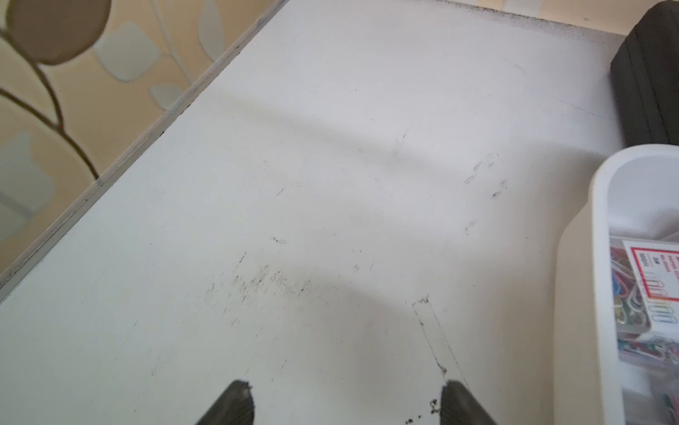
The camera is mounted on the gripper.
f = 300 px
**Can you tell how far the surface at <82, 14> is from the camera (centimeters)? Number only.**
28.8

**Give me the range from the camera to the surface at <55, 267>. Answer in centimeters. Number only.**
24.4

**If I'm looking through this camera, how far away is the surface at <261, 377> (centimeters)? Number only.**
19.2

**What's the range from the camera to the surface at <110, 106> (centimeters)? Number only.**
33.1

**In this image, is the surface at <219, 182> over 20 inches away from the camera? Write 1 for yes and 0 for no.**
0

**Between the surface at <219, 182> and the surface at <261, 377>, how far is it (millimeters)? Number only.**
160

